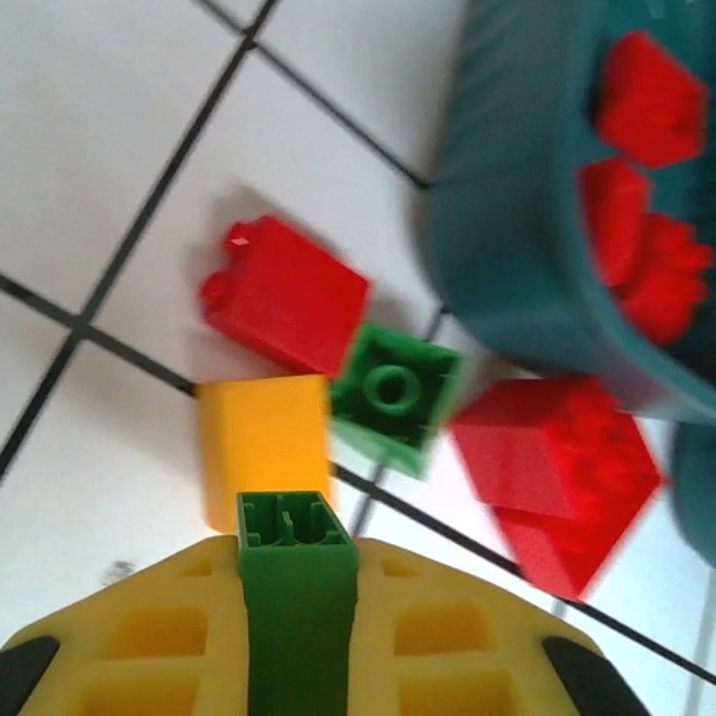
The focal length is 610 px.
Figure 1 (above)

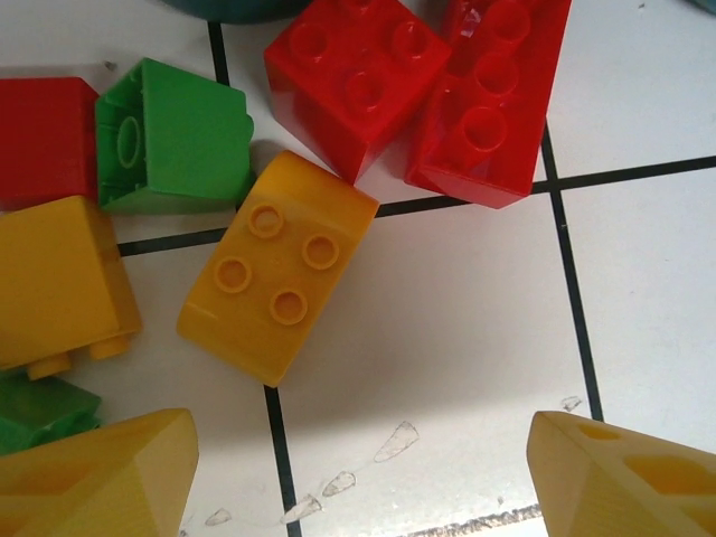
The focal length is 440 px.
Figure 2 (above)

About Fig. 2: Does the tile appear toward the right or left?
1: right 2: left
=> 1
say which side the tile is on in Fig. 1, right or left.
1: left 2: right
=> 1
